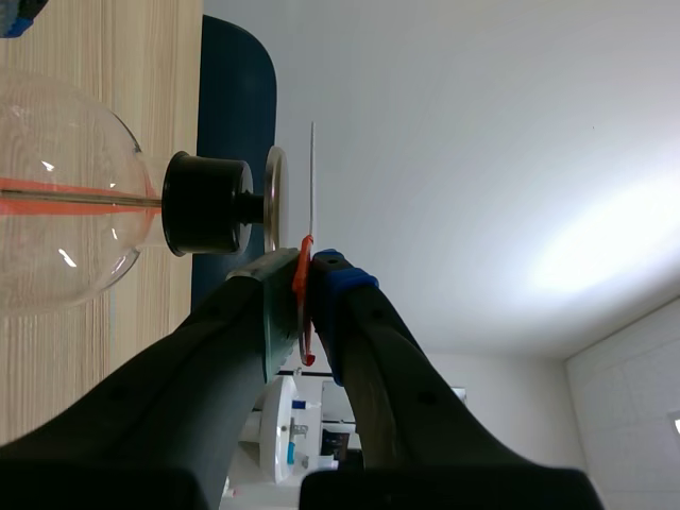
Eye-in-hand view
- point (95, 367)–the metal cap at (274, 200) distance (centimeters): 27
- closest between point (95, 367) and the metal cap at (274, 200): metal cap at (274, 200)
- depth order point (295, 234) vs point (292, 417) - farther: point (292, 417)
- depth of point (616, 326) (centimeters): 203
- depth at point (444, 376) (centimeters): 244
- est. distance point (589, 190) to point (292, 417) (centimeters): 189
